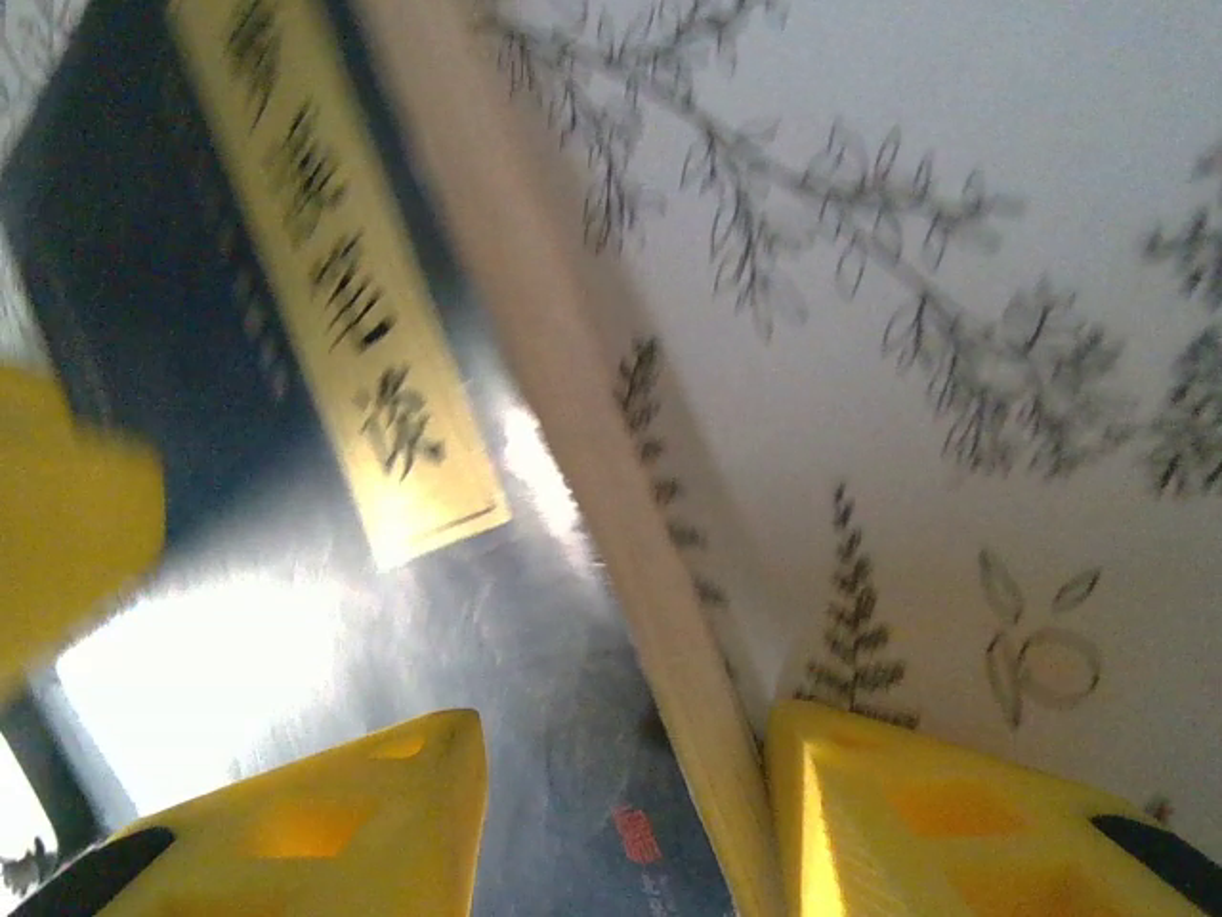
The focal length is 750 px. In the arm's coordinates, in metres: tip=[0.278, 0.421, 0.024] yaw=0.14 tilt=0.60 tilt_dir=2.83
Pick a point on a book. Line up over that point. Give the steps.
Book: at (256, 228)
Spot straight below the gripper: (629, 739)
Error right in the image ≈ -0.063 m
Error up in the image ≈ 0.066 m
Image right, in the arm's axes = (cos(yaw), sin(yaw)) = (cos(0.14), sin(0.14)) = (0.990, 0.140)
Image up, in the arm's axes = (-sin(yaw), cos(yaw)) = (-0.140, 0.990)
Move = error right * image right + error up * image up = -0.063 * (0.990, 0.140) + 0.066 * (-0.140, 0.990) = (-0.072, 0.057) m
New position = tip + move = (0.278, 0.421) + (-0.072, 0.057) = (0.206, 0.478) m
Length of the move = sqrt((-0.072)^2 + 0.057^2) = 0.092 m
Lined up before moving (within 0.02 m)? 0.092 >= 0.02, so no
